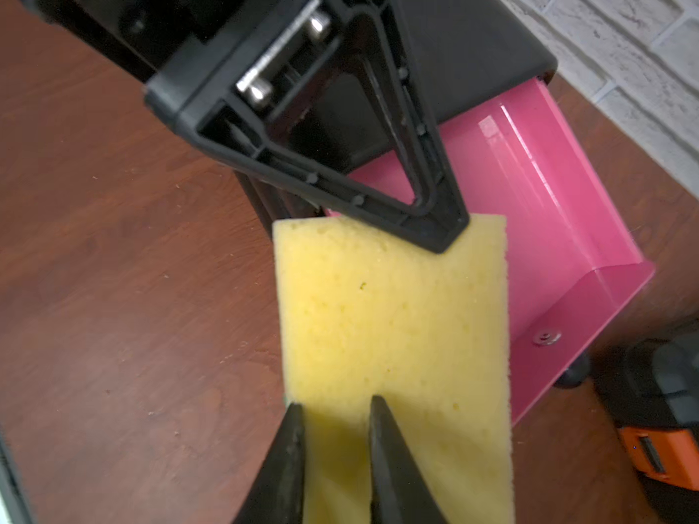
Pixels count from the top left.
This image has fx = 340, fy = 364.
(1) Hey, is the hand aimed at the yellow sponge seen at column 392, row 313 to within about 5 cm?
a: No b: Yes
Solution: b
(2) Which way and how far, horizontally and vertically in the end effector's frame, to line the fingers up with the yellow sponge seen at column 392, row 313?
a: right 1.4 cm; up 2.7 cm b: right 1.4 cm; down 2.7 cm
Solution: a
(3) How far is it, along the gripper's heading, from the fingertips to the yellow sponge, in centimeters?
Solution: 1.1 cm
